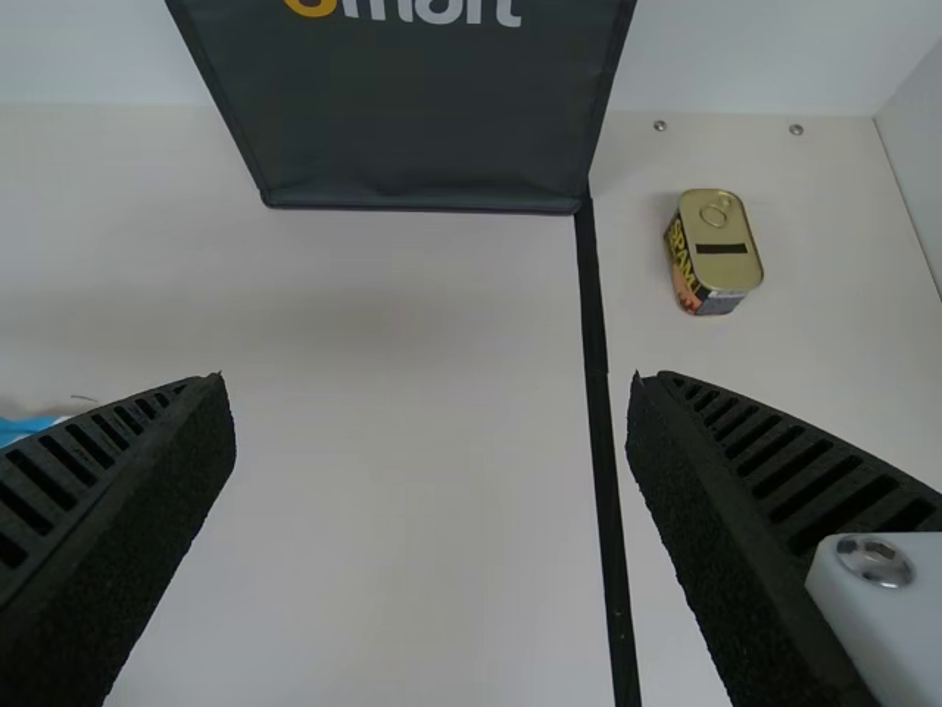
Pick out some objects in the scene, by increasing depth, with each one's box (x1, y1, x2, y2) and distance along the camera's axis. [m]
dark gray fabric bin: [168, 0, 636, 214]; 0.428 m
gold tin can: [664, 189, 764, 315]; 0.462 m

